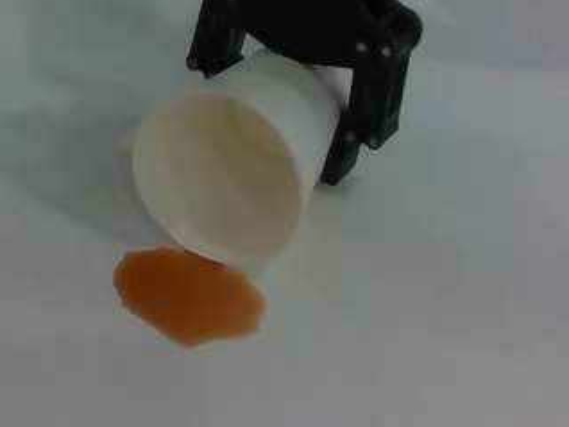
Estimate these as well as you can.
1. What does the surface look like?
It is a plain, pale grey-white surface.
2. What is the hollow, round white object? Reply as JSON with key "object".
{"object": "cup"}
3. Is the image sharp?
No, the image is rather soft and blurry.
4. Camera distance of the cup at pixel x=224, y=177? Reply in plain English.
From where the picture was taken, the cup at pixel x=224, y=177 is about 44.5 cm away.
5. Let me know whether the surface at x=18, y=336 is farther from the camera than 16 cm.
yep
